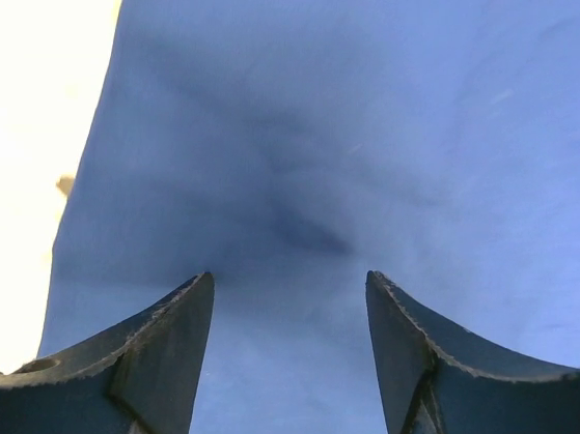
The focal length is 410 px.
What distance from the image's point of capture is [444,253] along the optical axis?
0.602ft

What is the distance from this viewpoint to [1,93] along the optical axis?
0.451 ft

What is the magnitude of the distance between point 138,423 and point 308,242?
10.3 cm

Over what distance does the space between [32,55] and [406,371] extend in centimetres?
14.7

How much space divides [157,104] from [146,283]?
0.074 metres

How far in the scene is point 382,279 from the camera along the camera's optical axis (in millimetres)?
131

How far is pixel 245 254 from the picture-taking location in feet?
0.564

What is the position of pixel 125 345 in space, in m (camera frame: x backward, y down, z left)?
(-0.085, 0.026, 0.034)

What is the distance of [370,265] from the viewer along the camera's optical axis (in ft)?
0.596

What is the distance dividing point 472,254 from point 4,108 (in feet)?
0.639

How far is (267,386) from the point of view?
0.203 m

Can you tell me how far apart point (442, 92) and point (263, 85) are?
7.0 cm

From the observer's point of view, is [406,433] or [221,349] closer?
[406,433]

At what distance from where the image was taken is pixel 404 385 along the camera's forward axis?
9.3 cm

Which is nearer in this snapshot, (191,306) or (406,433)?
(406,433)

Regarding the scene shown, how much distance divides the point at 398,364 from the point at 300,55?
106mm

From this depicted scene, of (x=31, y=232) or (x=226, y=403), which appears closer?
(x=31, y=232)

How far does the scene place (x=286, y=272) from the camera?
0.178 meters

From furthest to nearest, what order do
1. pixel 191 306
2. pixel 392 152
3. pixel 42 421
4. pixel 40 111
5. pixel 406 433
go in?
pixel 392 152, pixel 40 111, pixel 191 306, pixel 406 433, pixel 42 421

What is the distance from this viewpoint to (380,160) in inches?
6.37

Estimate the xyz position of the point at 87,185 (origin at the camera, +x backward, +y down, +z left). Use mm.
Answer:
(-153, -12, 75)

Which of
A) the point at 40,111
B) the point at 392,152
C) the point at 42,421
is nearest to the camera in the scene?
the point at 42,421

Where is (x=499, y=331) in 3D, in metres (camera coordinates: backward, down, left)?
(-0.207, 0.061, -0.111)
